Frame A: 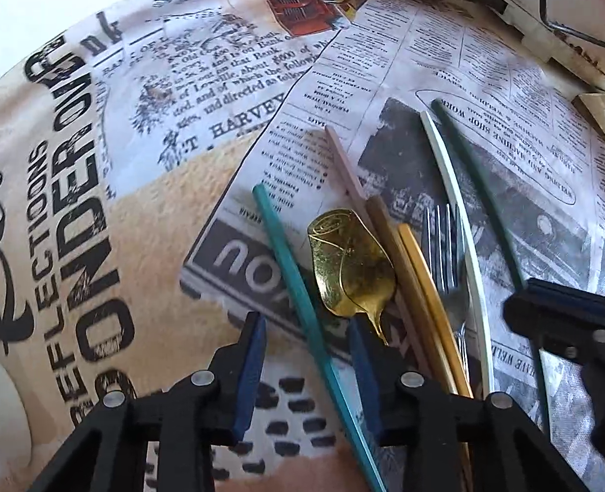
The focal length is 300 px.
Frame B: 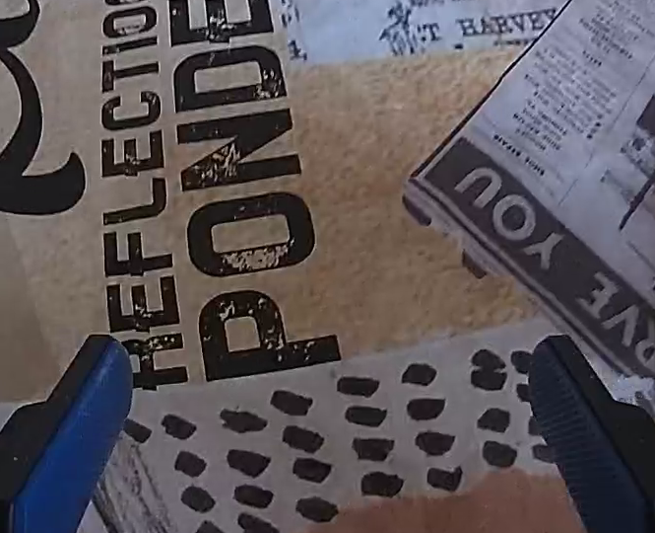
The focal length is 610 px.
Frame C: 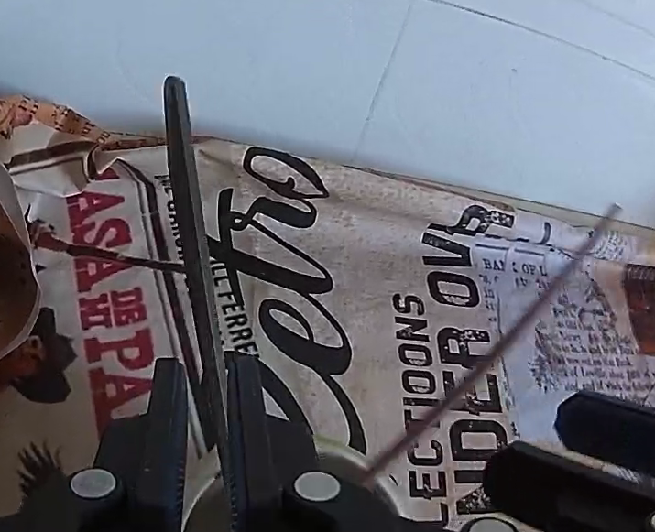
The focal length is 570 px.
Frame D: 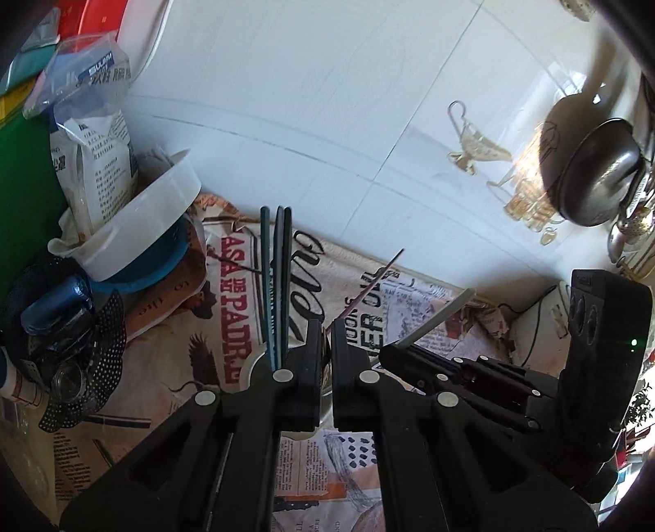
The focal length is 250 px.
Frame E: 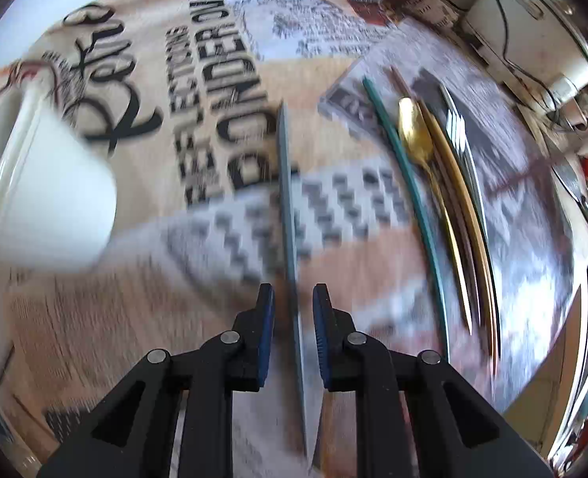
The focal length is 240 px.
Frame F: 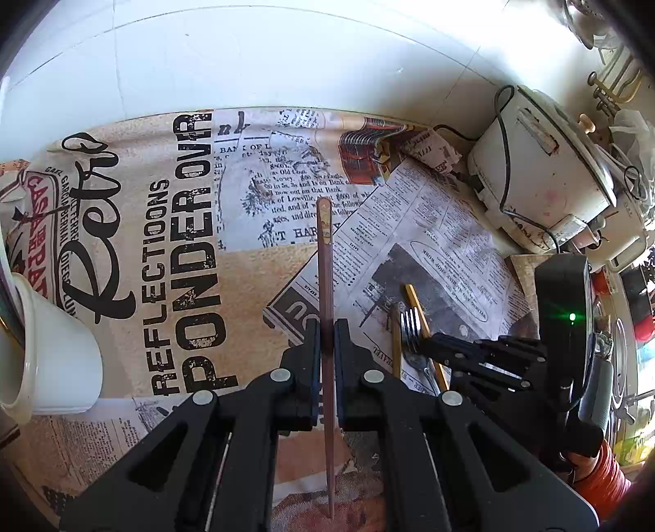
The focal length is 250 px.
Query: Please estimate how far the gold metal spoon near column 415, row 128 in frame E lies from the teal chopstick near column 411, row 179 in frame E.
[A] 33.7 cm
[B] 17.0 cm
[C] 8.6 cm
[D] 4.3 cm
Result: D
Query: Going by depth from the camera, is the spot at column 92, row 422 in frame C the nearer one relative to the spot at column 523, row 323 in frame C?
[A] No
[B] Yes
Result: B
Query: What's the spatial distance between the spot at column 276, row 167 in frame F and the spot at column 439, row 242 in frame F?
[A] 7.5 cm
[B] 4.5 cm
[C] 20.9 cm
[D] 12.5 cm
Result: C
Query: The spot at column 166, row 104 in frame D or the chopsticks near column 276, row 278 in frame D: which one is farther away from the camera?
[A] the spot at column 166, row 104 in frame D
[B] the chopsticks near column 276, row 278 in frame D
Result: A
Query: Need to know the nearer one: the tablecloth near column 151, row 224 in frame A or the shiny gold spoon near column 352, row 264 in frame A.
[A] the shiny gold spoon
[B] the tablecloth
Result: A
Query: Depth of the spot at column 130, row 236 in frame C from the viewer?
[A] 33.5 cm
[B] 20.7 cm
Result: A
